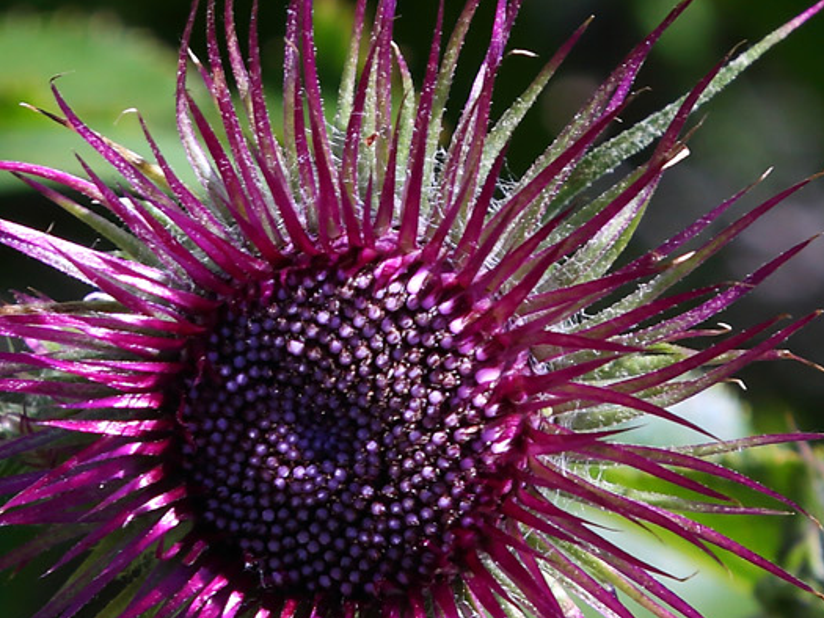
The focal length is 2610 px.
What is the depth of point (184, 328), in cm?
14.7
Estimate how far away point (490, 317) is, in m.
0.144
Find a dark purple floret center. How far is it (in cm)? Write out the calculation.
Position in the image: (346, 427)
Opposite edges: (266, 584), (426, 267)
Size in pixels = sqrt((426 - 266)^2 + (584 - 267)^2) = 355 px
True size: about 2.0 cm
Depth = focal length * true size / size in pixels = 2610 * 2.0 / 355 = 14.7 cm
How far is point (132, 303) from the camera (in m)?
0.147
